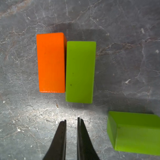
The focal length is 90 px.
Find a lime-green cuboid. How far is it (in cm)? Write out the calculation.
Location: (80, 71)
Endpoints: (65, 71), (94, 72)
Size in pixels = √((94 − 65)² + (72 − 71)²) = 29 px
True size ≈ 3.0 cm
Depth = focal length × true size / size in pixels = 90 × 3.0 / 29 = 9.3 cm
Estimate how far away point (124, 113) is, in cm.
11.9
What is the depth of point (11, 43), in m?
0.13
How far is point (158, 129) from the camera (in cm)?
9.1
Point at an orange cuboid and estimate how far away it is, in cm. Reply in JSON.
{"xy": [51, 62], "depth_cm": 9.8}
